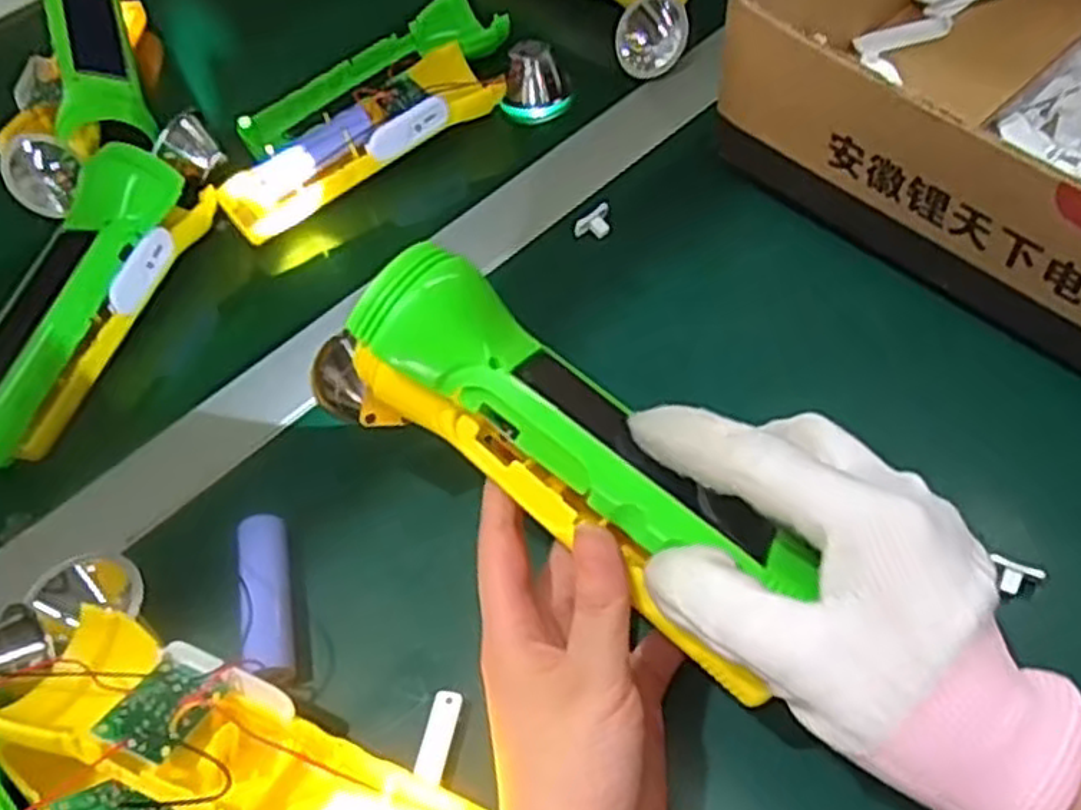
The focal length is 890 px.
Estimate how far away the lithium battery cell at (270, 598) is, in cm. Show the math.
Opposite edges: (260, 514), (271, 681)
Real size ≈ 6.4 cm
Apparent size = √((271 - 260)² + (681 - 514)²) = 167 px
Depth = focal length × real size / apparent size = 890 × 6.4 / 167 = 34.1 cm
